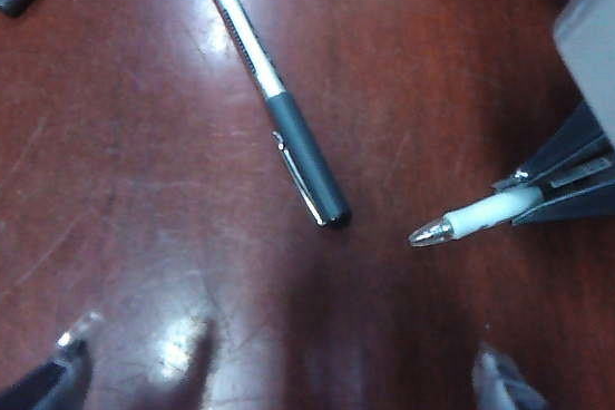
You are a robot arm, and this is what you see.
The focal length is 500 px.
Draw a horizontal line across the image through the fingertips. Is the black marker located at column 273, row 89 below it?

no

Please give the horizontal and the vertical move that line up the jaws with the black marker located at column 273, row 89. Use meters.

left by 0.016 and up by 0.005

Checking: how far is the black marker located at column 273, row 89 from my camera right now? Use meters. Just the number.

0.208

